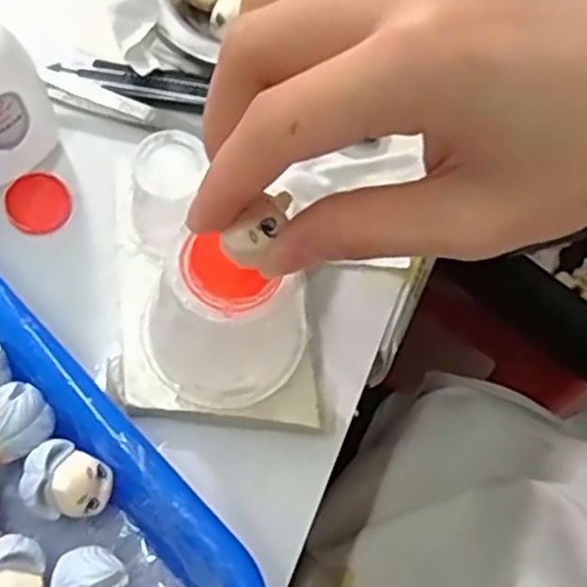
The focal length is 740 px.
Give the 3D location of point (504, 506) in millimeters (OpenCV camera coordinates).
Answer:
(102, 104, 371)

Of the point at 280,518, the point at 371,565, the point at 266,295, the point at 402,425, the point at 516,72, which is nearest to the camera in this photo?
the point at 516,72

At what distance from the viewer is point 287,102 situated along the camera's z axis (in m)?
0.164

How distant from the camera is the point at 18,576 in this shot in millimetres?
216

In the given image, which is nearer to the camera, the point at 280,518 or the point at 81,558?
the point at 81,558

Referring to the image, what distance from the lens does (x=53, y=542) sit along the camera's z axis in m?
0.236

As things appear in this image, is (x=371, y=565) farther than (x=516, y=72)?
Yes

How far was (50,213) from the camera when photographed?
290mm

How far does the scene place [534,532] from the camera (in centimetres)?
35.3

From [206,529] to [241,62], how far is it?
0.138m

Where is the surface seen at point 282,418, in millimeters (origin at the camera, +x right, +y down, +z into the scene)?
(-4, 44, 264)

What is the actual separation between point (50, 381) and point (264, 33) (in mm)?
134

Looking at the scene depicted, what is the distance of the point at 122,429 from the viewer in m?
0.236

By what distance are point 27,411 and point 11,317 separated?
3.3cm

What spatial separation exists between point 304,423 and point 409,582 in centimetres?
14.8

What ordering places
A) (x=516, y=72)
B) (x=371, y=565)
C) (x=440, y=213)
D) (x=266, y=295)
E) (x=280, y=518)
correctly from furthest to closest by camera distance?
(x=371, y=565), (x=280, y=518), (x=266, y=295), (x=440, y=213), (x=516, y=72)

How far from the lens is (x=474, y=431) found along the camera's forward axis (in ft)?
1.355

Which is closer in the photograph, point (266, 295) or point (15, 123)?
point (266, 295)

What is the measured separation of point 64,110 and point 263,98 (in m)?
0.170

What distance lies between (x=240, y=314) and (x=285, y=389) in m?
0.066

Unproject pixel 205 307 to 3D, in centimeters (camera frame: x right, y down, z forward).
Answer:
(-2.5, 0.4, 21.4)

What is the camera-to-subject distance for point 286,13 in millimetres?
170

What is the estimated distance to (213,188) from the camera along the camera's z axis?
0.602ft
